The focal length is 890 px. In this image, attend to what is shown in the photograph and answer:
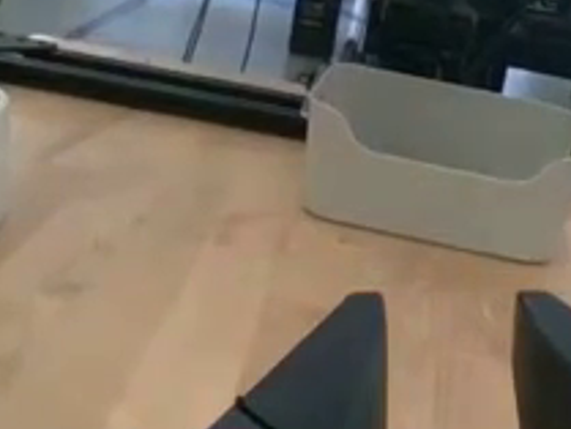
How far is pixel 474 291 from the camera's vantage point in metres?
0.538

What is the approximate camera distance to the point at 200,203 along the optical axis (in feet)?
1.961

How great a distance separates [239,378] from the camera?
41.7 centimetres

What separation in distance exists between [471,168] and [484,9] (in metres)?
0.166

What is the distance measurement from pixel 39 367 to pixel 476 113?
39.2 cm

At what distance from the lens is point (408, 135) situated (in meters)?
0.685

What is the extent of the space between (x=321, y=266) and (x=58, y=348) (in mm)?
174

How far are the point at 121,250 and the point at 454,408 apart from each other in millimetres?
213

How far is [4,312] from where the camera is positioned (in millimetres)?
441

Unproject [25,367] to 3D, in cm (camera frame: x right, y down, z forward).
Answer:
(-11.2, 6.7, 40.3)

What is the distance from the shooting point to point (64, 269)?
1.605 ft

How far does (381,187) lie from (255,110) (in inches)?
8.21

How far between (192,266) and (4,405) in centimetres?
15.8

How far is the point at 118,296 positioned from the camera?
472 mm

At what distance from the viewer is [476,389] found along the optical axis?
0.437 m

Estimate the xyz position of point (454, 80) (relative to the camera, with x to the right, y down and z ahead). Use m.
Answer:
(0.144, -0.114, 0.736)

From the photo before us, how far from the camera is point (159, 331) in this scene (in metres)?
0.446

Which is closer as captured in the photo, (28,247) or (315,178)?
(28,247)

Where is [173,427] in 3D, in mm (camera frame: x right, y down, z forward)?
(-45, 88, 377)
